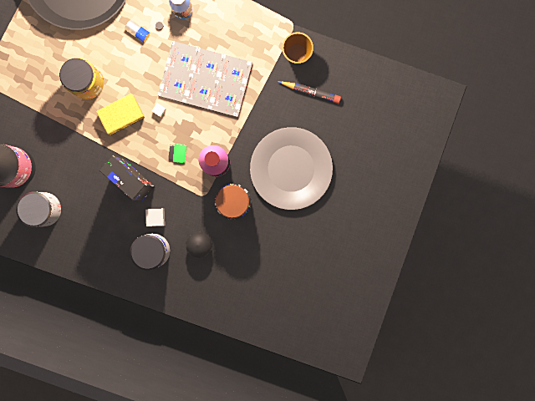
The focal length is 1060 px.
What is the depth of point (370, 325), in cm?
231.0
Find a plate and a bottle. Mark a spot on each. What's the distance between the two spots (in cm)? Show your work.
Plate: at (291, 168), depth ~ 230.8 cm
Bottle: at (214, 160), depth ~ 213.1 cm
Difference in the image plane ~ 15.9 cm
Depth difference = 230.8 - 213.1 = 17.7 cm
Distance = sqrt(difference in the image plane**2 + depth difference**2) = sqrt(15.9**2 + 17.7**2) = 23.8 cm
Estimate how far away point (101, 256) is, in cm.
231.1
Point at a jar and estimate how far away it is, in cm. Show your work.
Location: (81, 78)
Edge pixels: (71, 92), (91, 64)
Apparent size = sqrt((91 - 71)**2 + (92 - 64)**2) = 34 px
Actual size ~ 7.0 cm
Depth = focal length * actual size / apparent size = 1060 * 7.0 / 34 = 218.2 cm
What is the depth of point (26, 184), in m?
2.31
